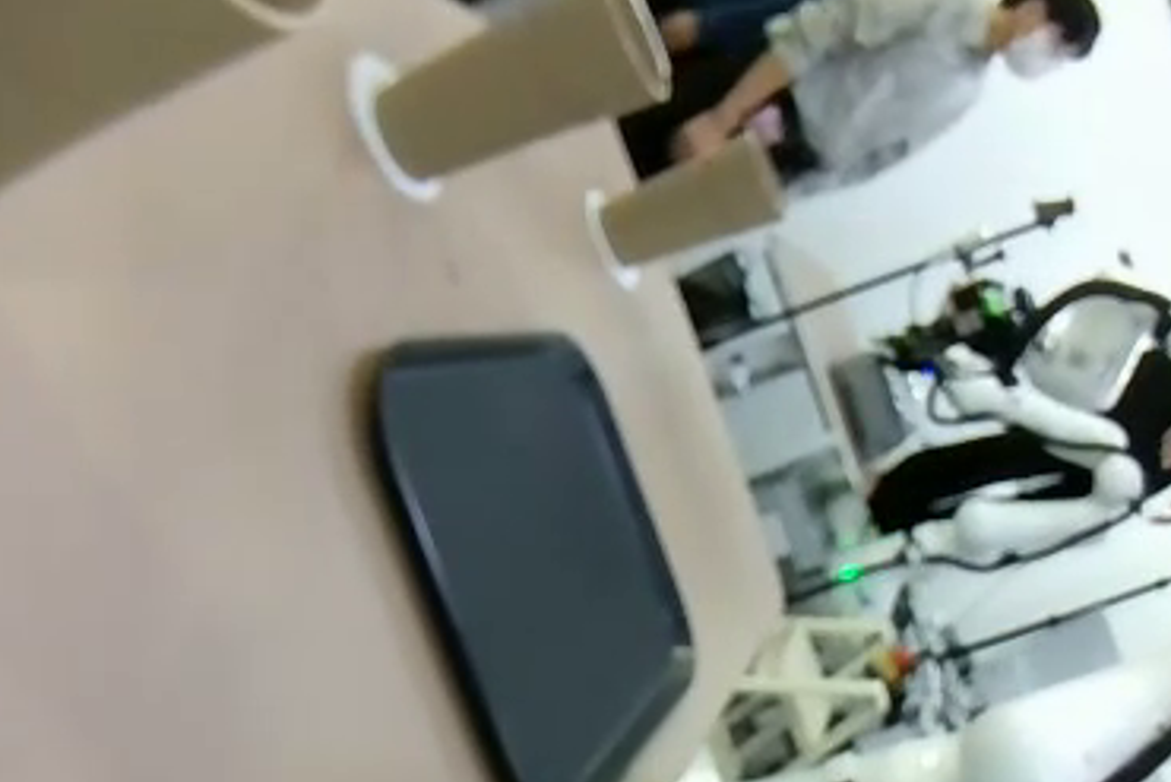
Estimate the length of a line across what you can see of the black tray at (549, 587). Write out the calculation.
True span ≈ 26.5 cm
Opposite edges: (456, 339), (621, 777)
Span in pixels = √((621 - 456)² + (777 - 339)²) = 468 px
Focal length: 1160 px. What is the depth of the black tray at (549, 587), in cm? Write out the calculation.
Distance = focal length × true span / span in pixels = 1160 × 26.5 / 468 = 65.7 cm
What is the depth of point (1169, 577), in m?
3.106
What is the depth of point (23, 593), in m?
0.302
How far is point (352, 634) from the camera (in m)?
0.465
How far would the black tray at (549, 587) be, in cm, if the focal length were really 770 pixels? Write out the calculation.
Distance = focal length × true span / span in pixels = 770 × 26.5 / 468 = 43.6 cm
